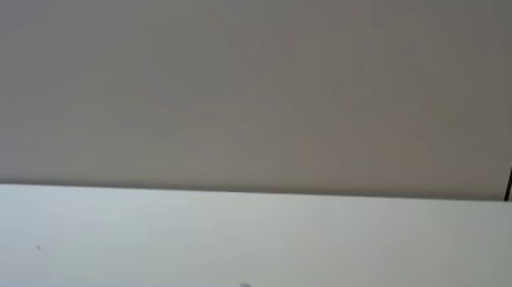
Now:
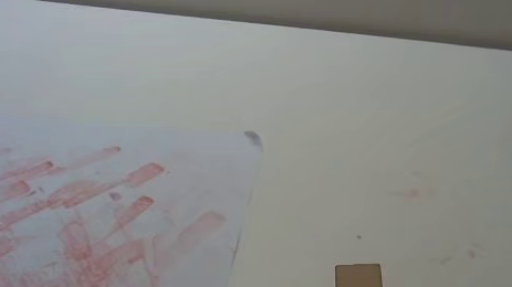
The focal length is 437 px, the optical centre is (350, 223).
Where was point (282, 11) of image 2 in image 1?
[270, 182]
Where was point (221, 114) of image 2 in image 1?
[223, 269]
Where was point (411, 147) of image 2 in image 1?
[374, 286]
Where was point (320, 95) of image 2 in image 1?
[300, 248]
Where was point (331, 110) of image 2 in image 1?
[309, 260]
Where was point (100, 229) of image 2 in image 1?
out of view
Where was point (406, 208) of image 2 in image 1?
out of view
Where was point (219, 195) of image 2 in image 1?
out of view
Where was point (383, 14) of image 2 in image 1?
[349, 180]
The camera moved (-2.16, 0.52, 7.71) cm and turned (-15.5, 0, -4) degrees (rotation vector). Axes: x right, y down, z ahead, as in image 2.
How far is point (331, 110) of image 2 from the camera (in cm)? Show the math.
Match in image 1: (309, 260)
Lens distortion: small
Without the rotation = (309, 260) rotated by (15.5, 0, 4) degrees = (310, 138)
Parallax in y = 138 - 110 = 28 px
Pixels from centre = 138 - 223 = -85 px
Depth = (focal length * move down - pixels from centre * move ahead) / parallax = (437 * 0.52 - (-85) * 7.71) / 28 = (227.24 - (-655.35)) / 28 = 882.59 / 28 = 31.5 cm
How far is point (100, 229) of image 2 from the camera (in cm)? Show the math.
Match in image 1: out of view, so can't triangulate
Depth by eye ≈ 24.3 cm
